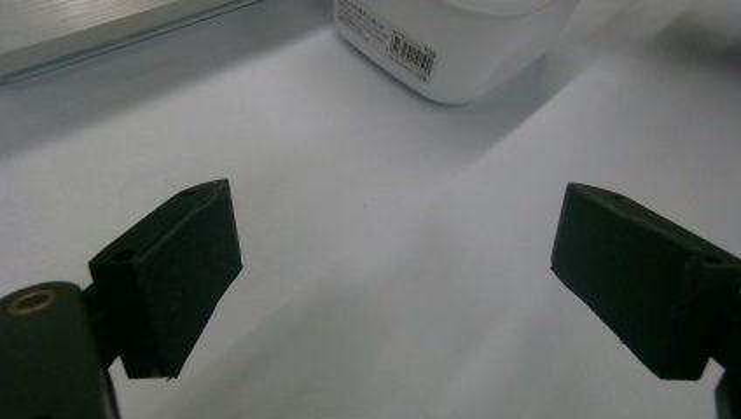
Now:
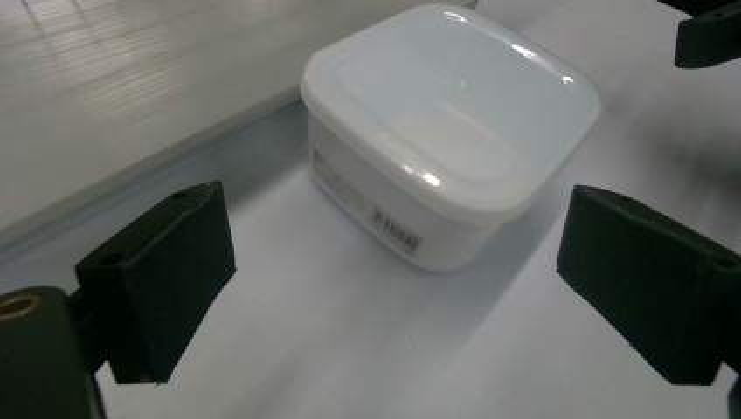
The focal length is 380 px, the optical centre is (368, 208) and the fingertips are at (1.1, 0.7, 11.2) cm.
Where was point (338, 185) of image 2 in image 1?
[360, 23]
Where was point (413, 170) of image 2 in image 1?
out of view
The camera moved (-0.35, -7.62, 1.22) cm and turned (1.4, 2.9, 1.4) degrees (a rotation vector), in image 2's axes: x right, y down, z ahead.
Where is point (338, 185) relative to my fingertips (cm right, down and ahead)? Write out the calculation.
Match in image 1: (360, 23)
Lens distortion: small
Without the rotation = (360, 23) rotated by (-1.4, -2.9, -1.4) degrees = (337, 34)
Parallax in y = 34 - 185 = -151 px
Pixels from centre = 34 - 208 = -174 px
Depth = (focal length * move down - pixels from centre * move ahead) / parallax = (380 * (-7.62) - (-174) * 1.22) / (-151) = (-2895.6 - (-212.28)) / (-151) = -2683.32 / (-151) = 17.8 cm
Right of the camera = (x - centre x) * depth / focal length = (338 - 368) * 17.8 / 380 = -1.4 cm
Down from the camera = (y - centre y) * depth / focal length = (185 - 208) * 17.8 / 380 = -1.1 cm
From the fingertips = (right, down, depth) - fingertips = (-1.4, -1.1, 17.8) - (1.1, 0.7, 11.2) = (-2.5, -1.8, 6.6) cm
Between the fingers? no
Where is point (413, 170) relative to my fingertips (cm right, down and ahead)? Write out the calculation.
Match in image 1: out of view, so can't triangulate
Depth by eye ~ 13.8 cm
Right of the camera = (x - centre x) * depth / focal length = (413 - 368) * 13.8 / 380 = 1.6 cm
Down from the camera = (y - centre y) * depth / focal length = (170 - 208) * 13.8 / 380 = -1.4 cm
From the fingertips = (right, down, depth) - fingertips = (1.6, -1.4, 13.8) - (1.1, 0.7, 11.2) = (0.5, -2.1, 2.6) cm
Between the fingers? no
